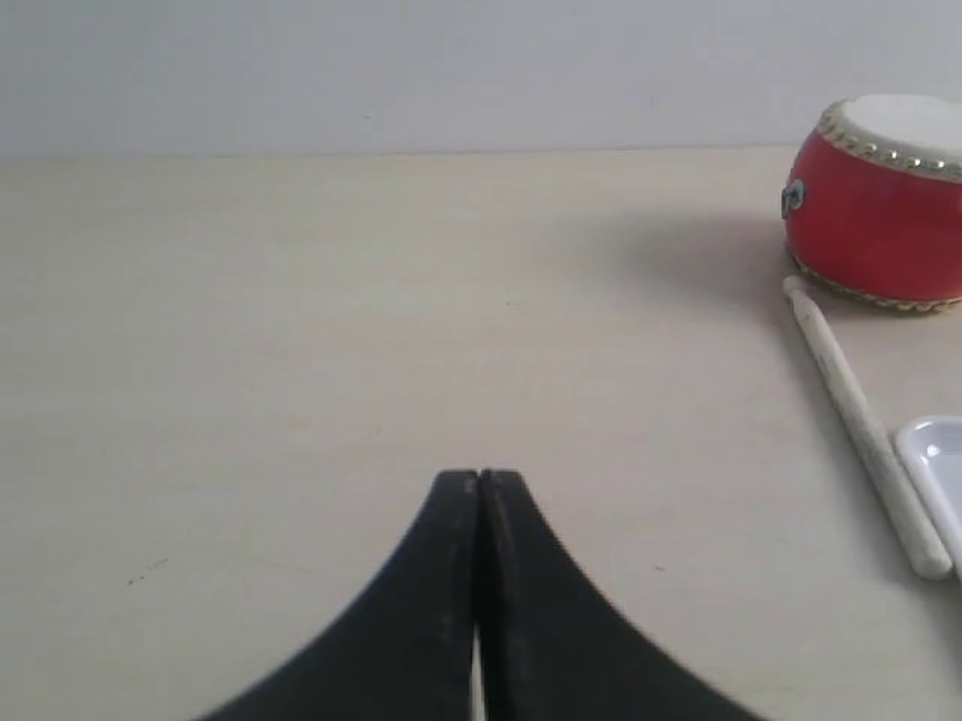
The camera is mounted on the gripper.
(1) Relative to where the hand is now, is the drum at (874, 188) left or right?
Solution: Right, judging by the image.
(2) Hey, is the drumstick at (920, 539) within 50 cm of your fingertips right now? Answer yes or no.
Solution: yes
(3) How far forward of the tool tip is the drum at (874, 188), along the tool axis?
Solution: Around 33.7 cm forward.
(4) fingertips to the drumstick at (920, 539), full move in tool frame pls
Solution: Go 18.9 cm right, 12.8 cm down and 16.9 cm forward.
